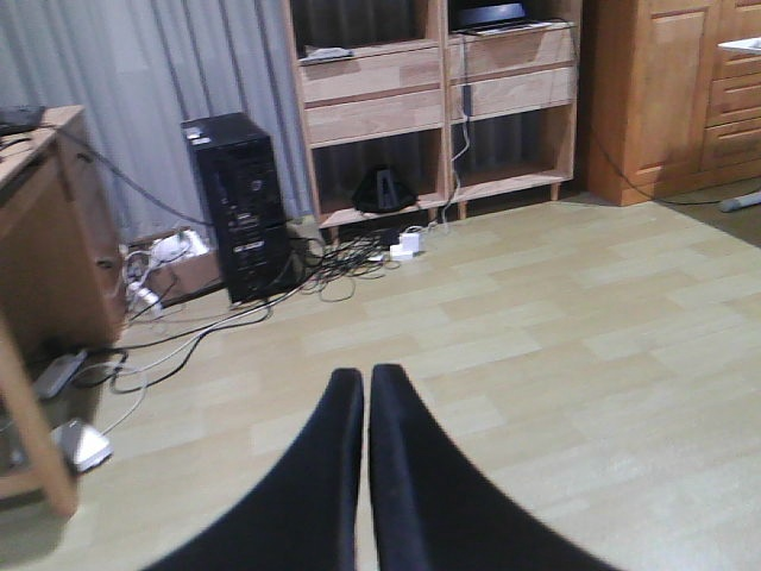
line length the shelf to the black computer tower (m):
0.87
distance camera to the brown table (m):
1.82
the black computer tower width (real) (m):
0.25
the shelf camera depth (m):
2.35
